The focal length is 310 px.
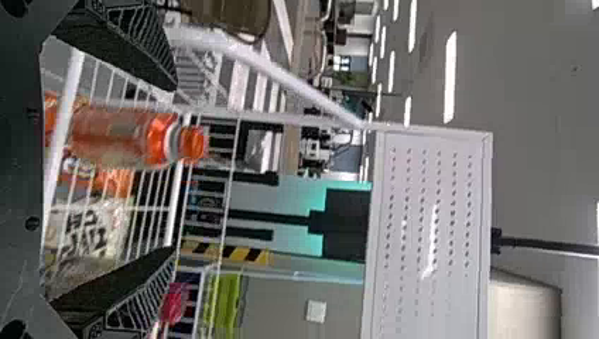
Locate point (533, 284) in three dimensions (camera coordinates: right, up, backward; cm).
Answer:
(152.8, -76.2, -198.0)

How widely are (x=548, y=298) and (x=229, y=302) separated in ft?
6.537

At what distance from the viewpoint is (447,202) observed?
0.496 meters

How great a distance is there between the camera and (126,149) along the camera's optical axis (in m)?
0.296

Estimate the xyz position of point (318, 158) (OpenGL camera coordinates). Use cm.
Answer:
(57.8, 28.7, -940.8)

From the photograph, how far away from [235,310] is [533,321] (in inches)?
73.33

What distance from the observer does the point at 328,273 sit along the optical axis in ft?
6.778

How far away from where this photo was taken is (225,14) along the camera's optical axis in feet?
5.588

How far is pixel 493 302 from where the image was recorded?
6.360ft

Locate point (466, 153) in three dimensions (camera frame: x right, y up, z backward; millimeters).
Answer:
(277, 25, -504)

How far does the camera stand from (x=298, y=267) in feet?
6.903

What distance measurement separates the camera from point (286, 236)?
2.105 meters

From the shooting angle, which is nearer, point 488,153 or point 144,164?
point 144,164

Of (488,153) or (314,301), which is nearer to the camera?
(488,153)

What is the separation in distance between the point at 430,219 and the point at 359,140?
365.99 inches

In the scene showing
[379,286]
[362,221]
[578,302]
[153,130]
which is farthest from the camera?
[578,302]

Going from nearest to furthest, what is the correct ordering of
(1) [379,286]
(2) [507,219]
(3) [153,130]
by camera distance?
(3) [153,130] < (1) [379,286] < (2) [507,219]

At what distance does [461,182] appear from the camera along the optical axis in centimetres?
49.9

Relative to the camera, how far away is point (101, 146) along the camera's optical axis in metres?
0.298

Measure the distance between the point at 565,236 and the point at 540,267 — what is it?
273mm

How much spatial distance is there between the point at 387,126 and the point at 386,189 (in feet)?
0.353

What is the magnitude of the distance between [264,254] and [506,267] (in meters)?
1.893

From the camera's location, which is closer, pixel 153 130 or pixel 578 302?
pixel 153 130
